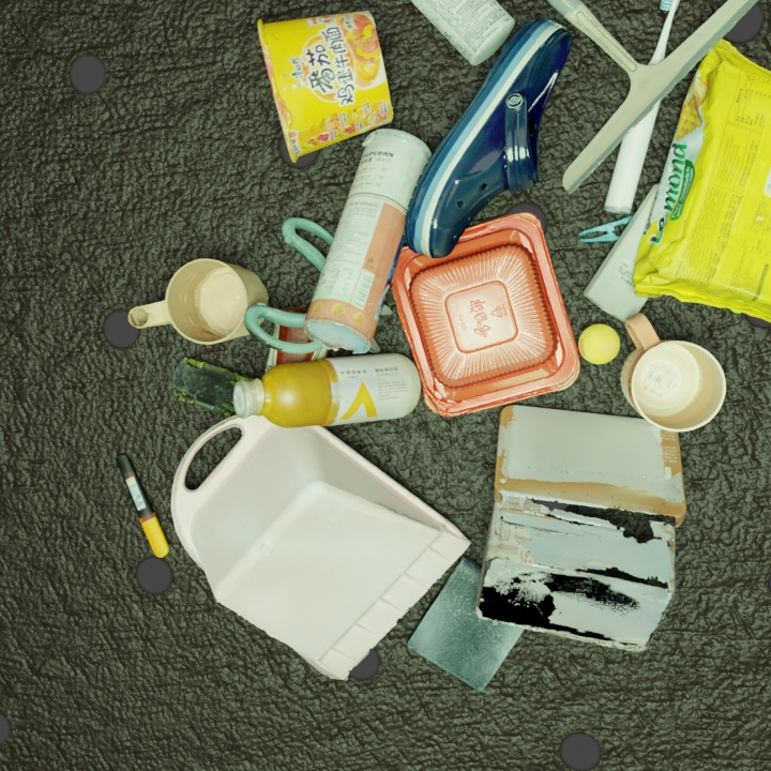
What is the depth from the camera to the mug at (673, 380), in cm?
94.4
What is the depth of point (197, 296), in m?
0.976
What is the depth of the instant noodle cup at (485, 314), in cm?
98.3
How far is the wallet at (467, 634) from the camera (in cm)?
104.2
